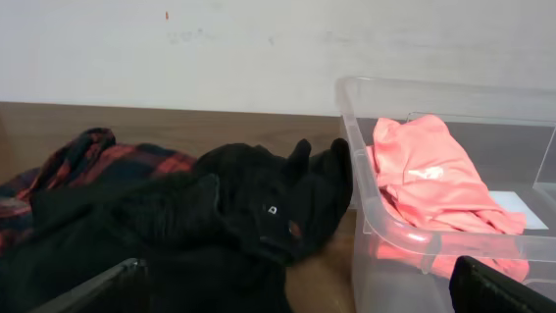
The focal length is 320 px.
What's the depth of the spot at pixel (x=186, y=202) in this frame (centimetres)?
27.1cm
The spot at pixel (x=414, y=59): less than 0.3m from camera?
no
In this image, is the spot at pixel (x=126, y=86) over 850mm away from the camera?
no
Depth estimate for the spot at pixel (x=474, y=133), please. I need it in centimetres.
40.9cm
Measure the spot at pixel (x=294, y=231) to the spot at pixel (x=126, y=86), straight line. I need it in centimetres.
48.5cm
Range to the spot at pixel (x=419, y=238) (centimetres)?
16.0cm
